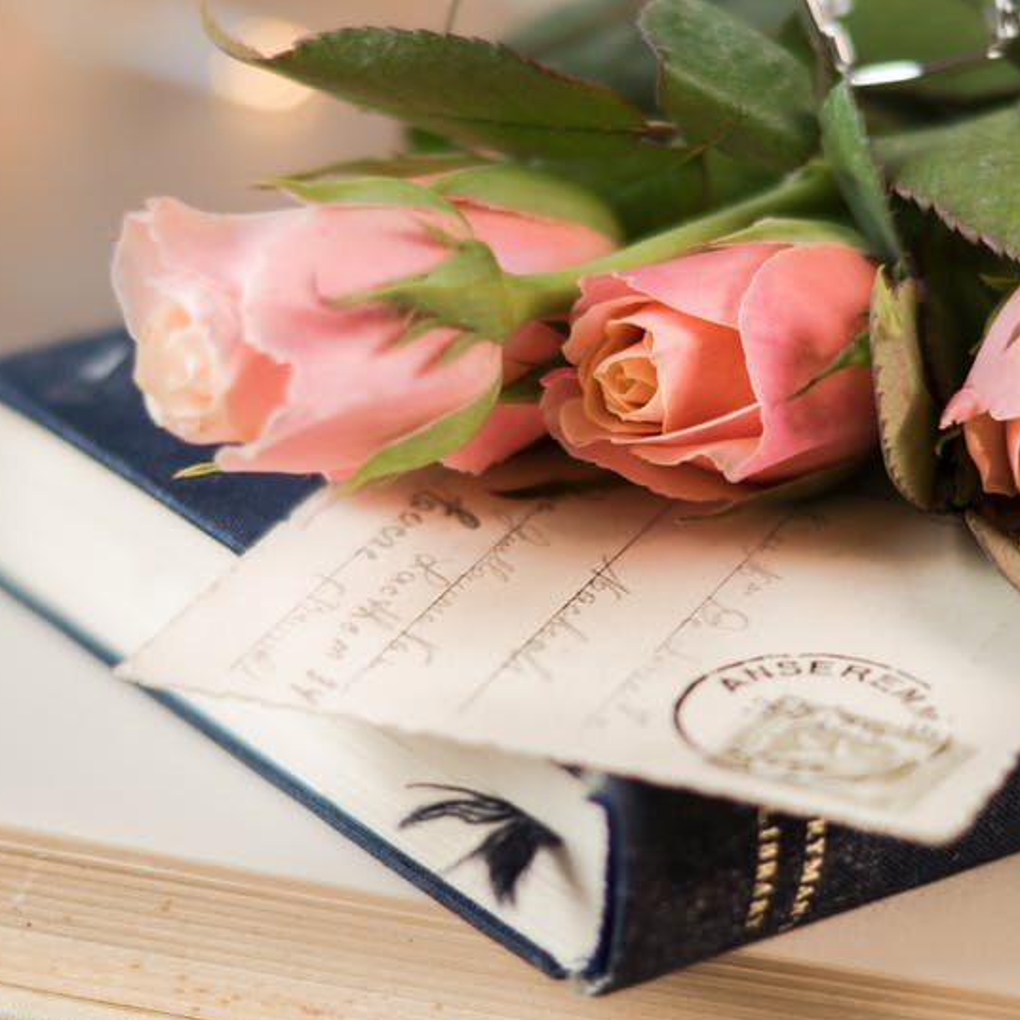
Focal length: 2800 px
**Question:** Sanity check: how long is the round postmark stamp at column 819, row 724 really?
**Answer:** I make the round postmark stamp at column 819, row 724 about 0.029 metres.

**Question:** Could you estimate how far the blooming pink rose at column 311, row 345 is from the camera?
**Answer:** About 0.283 metres.

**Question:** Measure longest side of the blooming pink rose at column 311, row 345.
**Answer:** Best guess, 0.045 metres.

